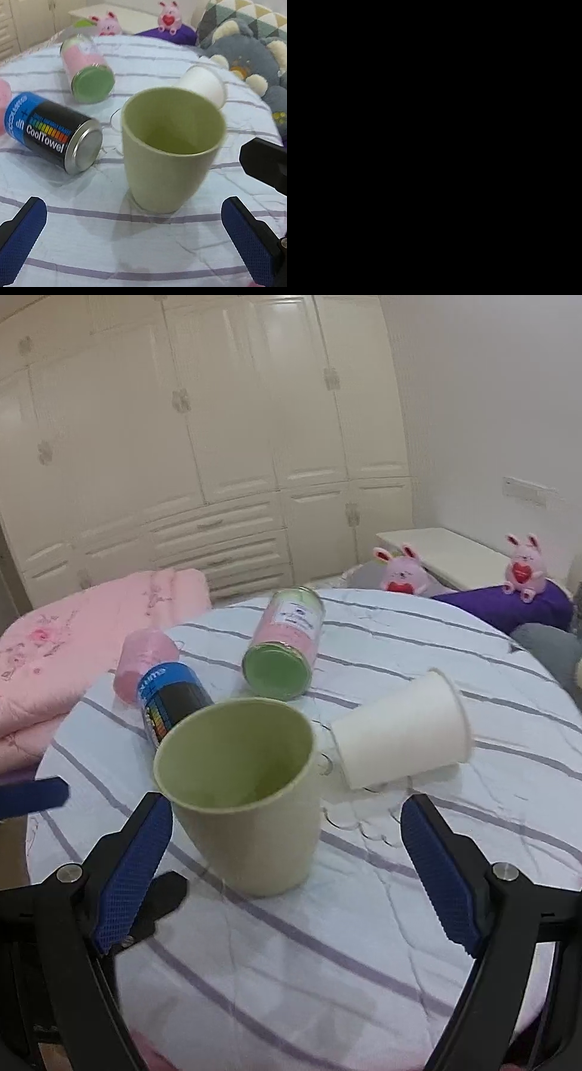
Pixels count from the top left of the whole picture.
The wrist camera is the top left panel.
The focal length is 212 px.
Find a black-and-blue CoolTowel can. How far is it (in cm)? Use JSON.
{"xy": [55, 132], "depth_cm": 19.5}
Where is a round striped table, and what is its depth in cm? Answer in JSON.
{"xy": [103, 241], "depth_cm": 17.8}
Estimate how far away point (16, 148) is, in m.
0.247
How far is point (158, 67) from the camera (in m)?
0.383
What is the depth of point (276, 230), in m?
0.181
